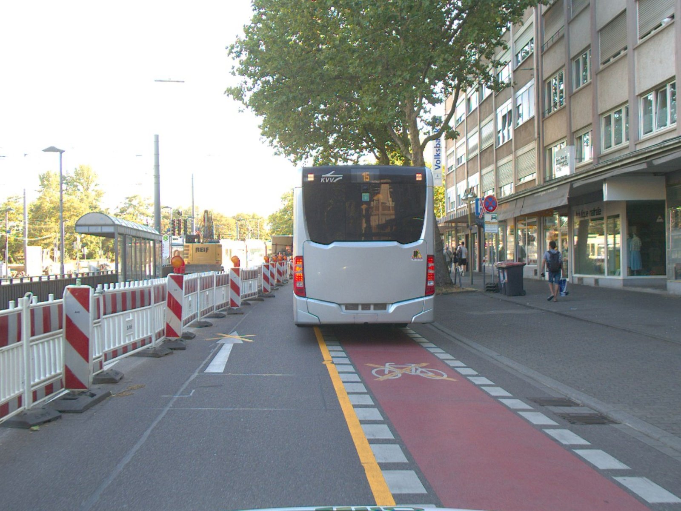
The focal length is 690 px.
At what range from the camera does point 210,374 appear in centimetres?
884

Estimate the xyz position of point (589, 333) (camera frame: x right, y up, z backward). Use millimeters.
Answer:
(4688, -1397, -12997)

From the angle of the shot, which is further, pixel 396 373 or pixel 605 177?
pixel 605 177

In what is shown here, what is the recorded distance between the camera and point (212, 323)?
49.4ft

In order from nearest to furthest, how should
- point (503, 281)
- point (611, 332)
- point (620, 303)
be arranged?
point (611, 332) → point (620, 303) → point (503, 281)

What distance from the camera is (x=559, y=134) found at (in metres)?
29.0

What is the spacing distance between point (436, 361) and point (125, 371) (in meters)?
4.41

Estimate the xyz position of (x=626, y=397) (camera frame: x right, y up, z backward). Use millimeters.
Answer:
(3191, -1509, -7701)

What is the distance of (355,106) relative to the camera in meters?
29.5

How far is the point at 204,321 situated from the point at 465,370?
7303 millimetres

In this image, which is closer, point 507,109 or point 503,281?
point 503,281

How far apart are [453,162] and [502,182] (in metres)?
13.3

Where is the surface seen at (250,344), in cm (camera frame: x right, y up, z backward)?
(-157, -147, -1190)

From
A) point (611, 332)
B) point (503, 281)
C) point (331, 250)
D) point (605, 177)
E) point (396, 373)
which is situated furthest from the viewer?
point (503, 281)

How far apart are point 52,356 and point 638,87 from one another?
19641 millimetres

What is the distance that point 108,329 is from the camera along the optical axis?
28.5 ft

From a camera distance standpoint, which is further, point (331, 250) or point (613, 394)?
point (331, 250)

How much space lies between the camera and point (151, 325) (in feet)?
34.9

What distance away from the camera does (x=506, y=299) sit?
21618 mm

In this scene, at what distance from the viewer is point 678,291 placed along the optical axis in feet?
64.2

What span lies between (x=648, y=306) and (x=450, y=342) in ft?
23.1

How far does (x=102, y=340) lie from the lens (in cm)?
843

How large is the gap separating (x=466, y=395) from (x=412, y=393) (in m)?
0.61
